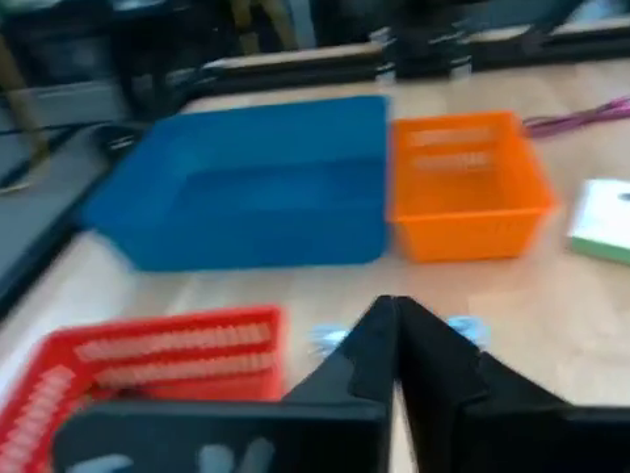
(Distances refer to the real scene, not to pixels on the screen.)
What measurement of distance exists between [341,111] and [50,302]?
322 mm

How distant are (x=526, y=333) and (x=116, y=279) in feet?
1.11

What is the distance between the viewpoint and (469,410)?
0.180ft

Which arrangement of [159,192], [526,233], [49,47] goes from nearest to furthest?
[526,233]
[159,192]
[49,47]

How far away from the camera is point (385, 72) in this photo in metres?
0.61

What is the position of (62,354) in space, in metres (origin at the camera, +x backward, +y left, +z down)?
(-0.274, 0.156, 0.073)

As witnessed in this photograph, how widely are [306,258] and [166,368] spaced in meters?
0.13

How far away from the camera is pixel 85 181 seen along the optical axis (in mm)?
2213

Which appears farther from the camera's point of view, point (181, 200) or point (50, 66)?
point (50, 66)

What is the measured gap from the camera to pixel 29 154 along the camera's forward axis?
258.9 cm

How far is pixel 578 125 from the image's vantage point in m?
0.44

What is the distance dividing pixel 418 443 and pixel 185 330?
212 mm

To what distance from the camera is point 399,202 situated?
360mm

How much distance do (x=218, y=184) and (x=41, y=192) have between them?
2139 millimetres

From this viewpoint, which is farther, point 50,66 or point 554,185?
point 50,66

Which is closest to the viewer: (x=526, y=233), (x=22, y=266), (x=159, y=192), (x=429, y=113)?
(x=526, y=233)

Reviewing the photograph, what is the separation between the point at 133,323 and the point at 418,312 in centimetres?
22.9

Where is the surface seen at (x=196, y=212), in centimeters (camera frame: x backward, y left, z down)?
(-44.7, 12.1, -2.5)

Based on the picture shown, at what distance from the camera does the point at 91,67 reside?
3301mm

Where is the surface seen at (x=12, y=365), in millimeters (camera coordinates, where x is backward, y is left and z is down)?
(-332, 225, 97)

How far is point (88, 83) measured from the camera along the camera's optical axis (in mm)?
3392

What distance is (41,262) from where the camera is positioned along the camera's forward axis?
413 millimetres

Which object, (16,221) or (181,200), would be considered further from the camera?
(16,221)
